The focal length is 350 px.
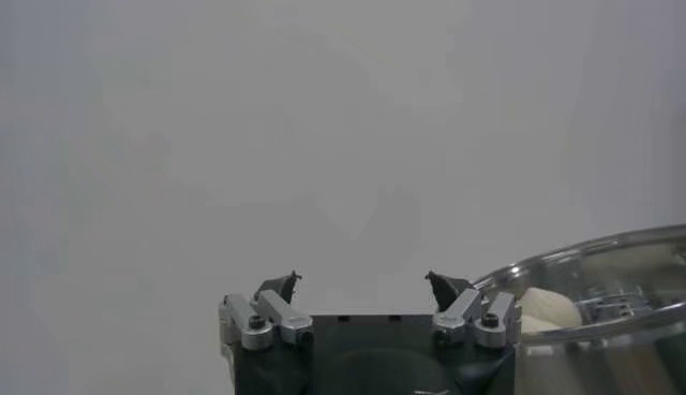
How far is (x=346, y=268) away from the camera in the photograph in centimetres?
66.0

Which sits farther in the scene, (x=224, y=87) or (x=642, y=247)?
(x=224, y=87)

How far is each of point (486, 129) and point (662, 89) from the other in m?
0.417

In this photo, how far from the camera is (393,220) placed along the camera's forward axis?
0.673 m

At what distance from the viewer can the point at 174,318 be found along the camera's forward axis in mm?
638

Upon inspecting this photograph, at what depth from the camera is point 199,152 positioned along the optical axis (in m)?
0.665

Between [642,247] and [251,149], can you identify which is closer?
[642,247]

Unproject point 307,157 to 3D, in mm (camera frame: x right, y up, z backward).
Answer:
(-72, 80, -677)

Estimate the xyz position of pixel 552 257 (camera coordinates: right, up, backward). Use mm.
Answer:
(283, -79, -477)

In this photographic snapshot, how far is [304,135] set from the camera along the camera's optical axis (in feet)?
2.234

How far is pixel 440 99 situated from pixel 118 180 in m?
0.637

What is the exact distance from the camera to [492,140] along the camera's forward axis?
2.310 ft

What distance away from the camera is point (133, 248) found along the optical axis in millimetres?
644

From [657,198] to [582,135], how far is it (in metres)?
0.198

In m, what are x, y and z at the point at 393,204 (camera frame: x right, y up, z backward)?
(0.094, -0.010, -0.676)

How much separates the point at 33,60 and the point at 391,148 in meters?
0.694

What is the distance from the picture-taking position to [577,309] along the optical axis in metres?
0.435

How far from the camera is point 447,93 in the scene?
709mm

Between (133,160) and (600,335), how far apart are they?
2.380 feet

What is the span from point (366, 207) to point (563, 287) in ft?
1.119
